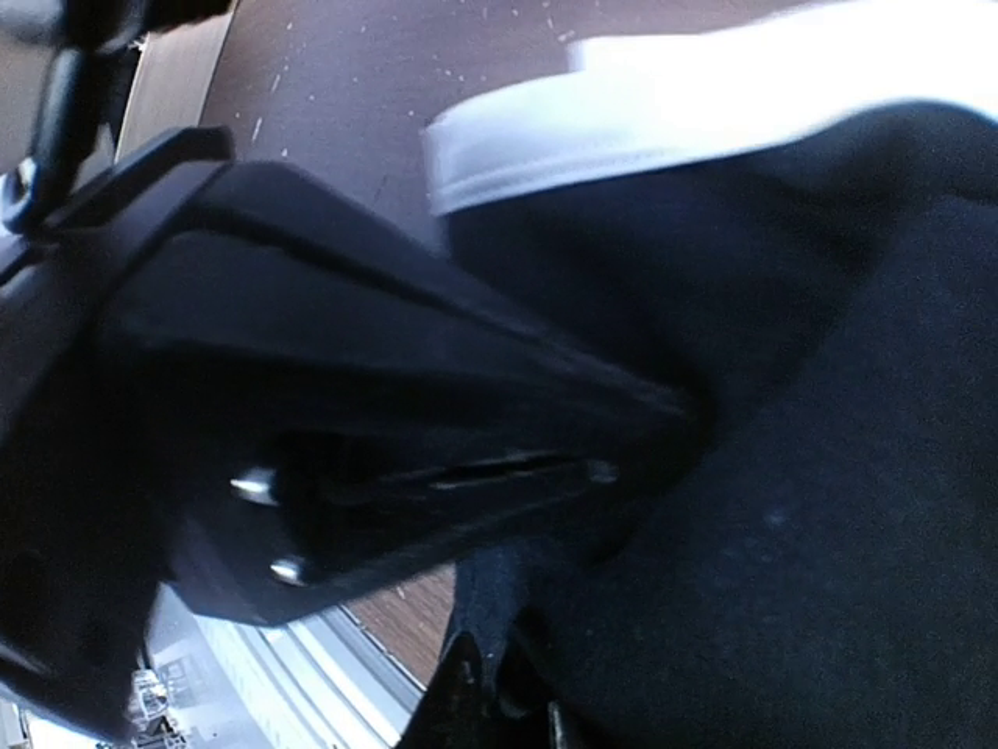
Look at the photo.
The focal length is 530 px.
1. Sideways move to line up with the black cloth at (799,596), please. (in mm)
Around 48 mm right.
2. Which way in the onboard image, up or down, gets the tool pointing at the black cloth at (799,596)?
That's a move up.
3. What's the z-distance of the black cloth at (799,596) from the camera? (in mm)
About 75 mm.
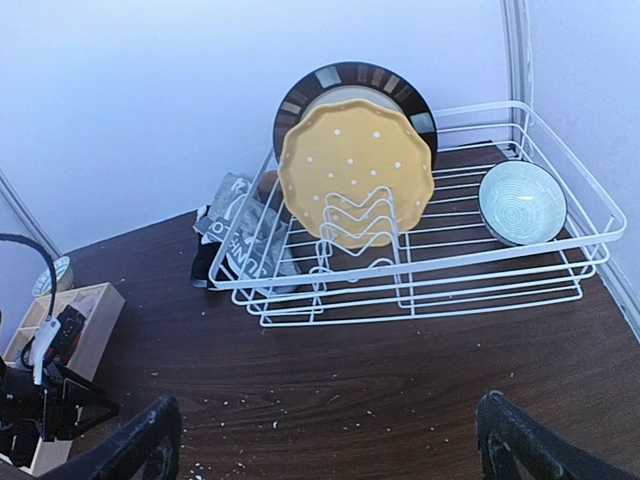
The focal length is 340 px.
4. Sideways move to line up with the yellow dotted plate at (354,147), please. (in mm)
Around 35 mm right.
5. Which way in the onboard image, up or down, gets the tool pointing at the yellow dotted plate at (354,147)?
That's a move up.
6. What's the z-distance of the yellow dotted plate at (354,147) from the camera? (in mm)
About 407 mm.
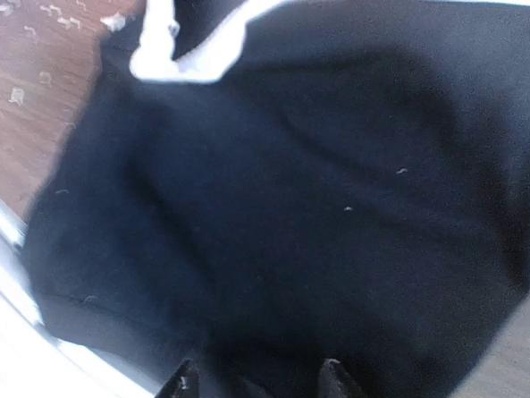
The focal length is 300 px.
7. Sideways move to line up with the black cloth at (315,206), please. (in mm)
Around 18 mm right.
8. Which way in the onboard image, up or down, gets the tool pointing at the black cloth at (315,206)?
That's a move up.
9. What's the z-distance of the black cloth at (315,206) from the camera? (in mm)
About 96 mm.
